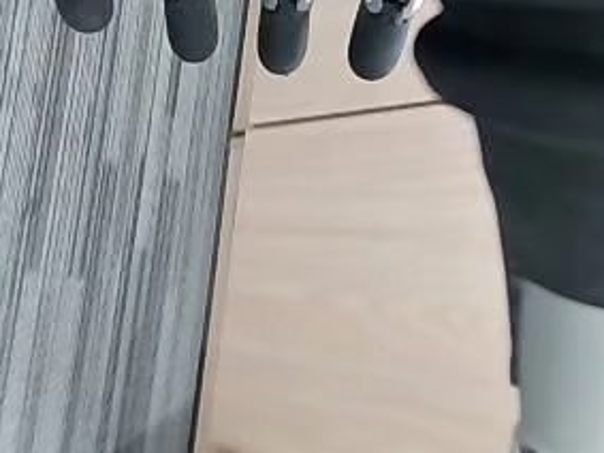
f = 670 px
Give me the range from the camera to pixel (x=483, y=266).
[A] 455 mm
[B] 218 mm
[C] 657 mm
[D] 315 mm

[C] 657 mm

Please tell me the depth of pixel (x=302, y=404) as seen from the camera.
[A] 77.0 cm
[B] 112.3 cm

[A] 77.0 cm

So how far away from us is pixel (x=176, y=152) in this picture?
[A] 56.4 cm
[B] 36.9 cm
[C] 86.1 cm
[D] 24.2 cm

[C] 86.1 cm

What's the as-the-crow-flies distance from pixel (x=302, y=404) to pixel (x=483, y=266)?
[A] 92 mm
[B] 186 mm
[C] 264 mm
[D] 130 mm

[C] 264 mm

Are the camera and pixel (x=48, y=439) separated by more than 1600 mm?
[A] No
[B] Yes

[A] No

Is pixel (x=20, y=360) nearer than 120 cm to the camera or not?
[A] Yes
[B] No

[A] Yes

